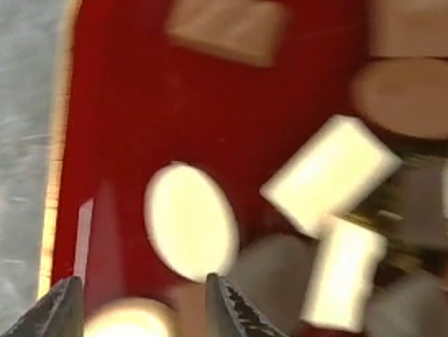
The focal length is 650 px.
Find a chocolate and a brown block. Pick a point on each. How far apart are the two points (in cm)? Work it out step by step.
Chocolate: pixel (412, 324), depth: about 20.6 cm
Brown block: pixel (227, 25), depth: about 21.2 cm
Difference across the image: about 11.4 cm
Depth difference = 21.2 - 20.6 = 0.6 cm
Distance = sqrt(difference across the image^2 + depth difference^2) = sqrt(11.4^2 + 0.6^2) = 11.4 cm
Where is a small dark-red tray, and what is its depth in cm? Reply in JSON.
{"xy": [143, 104], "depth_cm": 23.5}
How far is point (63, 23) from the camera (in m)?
0.242
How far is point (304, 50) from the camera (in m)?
0.220
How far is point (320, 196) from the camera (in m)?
0.208
